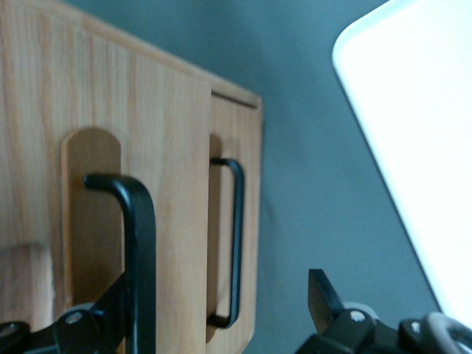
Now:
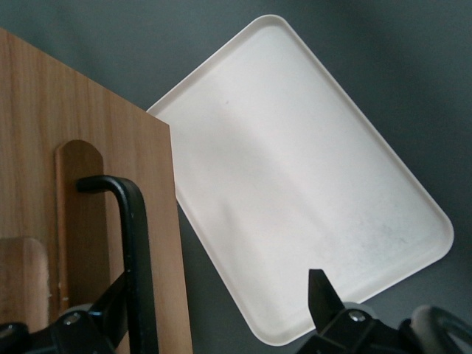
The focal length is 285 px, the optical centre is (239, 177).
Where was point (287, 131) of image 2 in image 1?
out of view
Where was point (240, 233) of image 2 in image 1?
[461, 214]
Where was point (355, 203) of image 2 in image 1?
out of view
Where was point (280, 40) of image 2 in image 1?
out of view
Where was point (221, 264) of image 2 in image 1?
[421, 245]
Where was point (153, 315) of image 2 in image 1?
on the gripper
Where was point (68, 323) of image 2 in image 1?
on the gripper
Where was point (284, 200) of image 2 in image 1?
out of view
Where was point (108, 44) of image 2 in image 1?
out of view
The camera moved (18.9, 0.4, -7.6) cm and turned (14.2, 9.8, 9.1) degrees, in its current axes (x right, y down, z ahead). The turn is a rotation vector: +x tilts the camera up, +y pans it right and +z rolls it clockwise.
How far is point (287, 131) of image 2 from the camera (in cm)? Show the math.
Same point in image 1: out of view, so can't triangulate
Depth by eye ~ 38.4 cm
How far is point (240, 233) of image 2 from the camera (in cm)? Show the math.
Same point in image 1: (461, 214)
Lens distortion: small
Without the rotation = (461, 214) rotated by (-14.2, -9.8, -9.1) degrees = (407, 250)
Shift in x = 407 - 240 = 167 px
Pixels from centre = 407 - 239 = 168 px
Depth = (focal length * move right - pixels from centre * move ahead) / shift = (285 * 18.9 - 168 * (-7.6)) / 167 = (5386.5 - (-1276.8)) / 167 = 6663.3 / 167 = 39.9 cm
